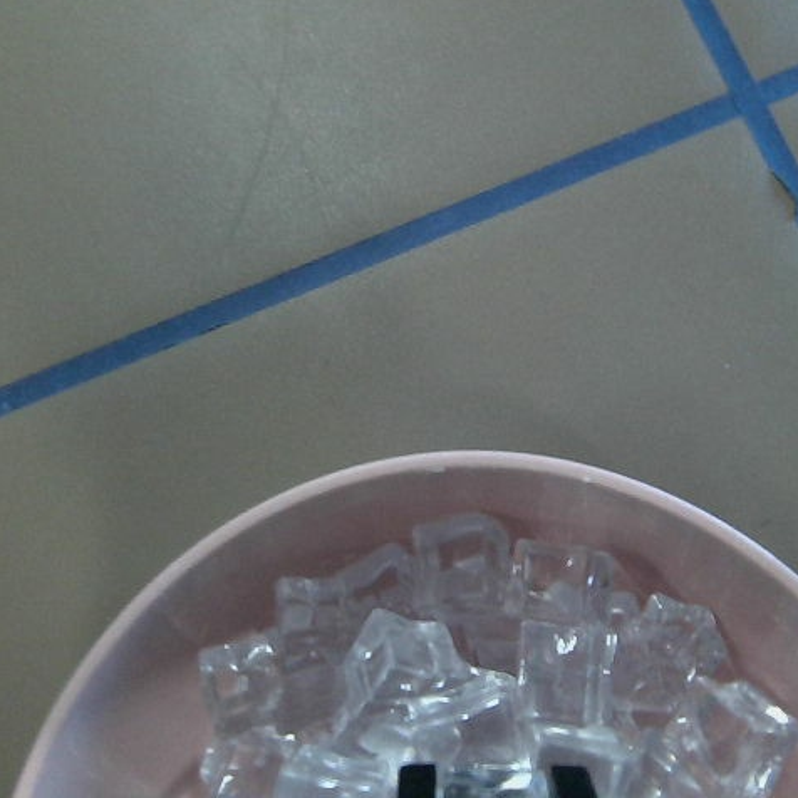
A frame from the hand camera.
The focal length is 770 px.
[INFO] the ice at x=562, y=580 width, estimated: 25 mm
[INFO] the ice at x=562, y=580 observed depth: 204 mm
